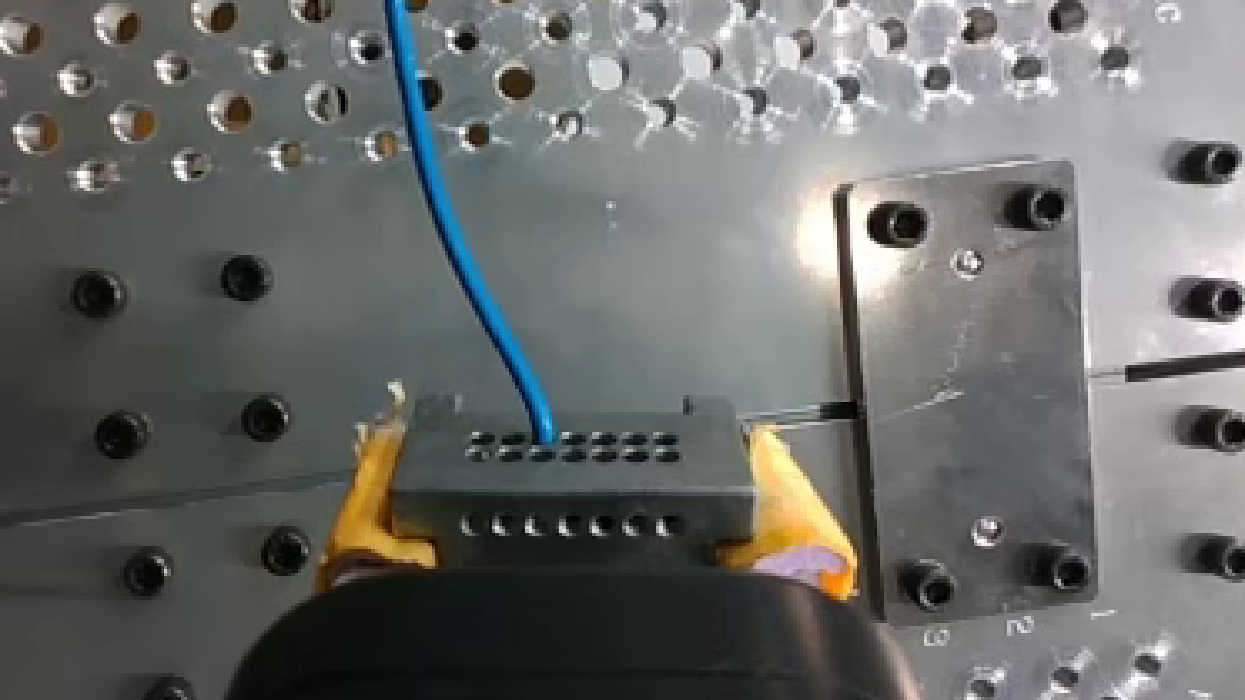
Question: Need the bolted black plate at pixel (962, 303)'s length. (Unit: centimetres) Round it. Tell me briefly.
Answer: around 10 cm

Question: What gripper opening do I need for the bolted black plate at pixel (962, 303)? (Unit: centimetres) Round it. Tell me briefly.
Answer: Looks like 5 cm.

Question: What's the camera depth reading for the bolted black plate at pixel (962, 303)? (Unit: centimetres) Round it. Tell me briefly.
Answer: About 22 cm.

